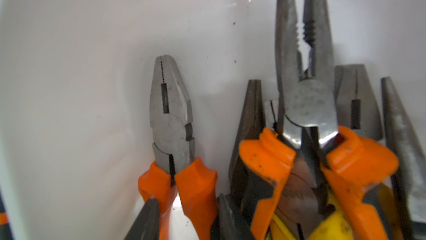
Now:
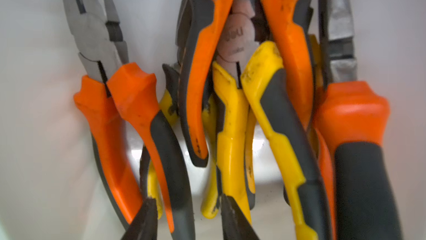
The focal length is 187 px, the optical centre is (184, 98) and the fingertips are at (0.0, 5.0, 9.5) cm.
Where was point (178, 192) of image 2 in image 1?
out of view
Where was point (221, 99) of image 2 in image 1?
out of view
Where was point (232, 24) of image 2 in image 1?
[290, 183]
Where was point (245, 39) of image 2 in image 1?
[306, 205]
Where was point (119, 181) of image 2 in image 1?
out of view
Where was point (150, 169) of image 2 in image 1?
out of view
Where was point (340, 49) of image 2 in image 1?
out of view
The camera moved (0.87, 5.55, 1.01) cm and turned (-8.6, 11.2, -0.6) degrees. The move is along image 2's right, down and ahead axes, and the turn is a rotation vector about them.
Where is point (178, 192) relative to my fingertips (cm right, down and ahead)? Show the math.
Same point in image 1: out of view, so can't triangulate
Depth by eye ≈ 9.4 cm
Right of the camera ≈ -0.3 cm
Down from the camera ≈ 4.4 cm
From the fingertips = (right, down, depth) − fingertips = (-0.3, 4.4, 9.4) − (0.0, 5.0, 9.5) = (-0.3, -0.6, -0.1) cm
Between the fingers? yes
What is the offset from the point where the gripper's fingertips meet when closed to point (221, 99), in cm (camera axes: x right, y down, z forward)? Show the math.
Same point in image 1: out of view, so can't triangulate
Depth by eye ≈ 9.1 cm
Right of the camera = (x − centre x) × depth ÷ focal length = (221 − 184) × 9.1 ÷ 187 = 1.8 cm
Down from the camera = (y − centre y) × depth ÷ focal length = (99 − 98) × 9.1 ÷ 187 = 0.0 cm
From the fingertips = (right, down, depth) − fingertips = (1.8, 0.0, 9.1) − (0.0, 5.0, 9.5) = (1.8, -5.0, -0.4) cm
Between the fingers? no
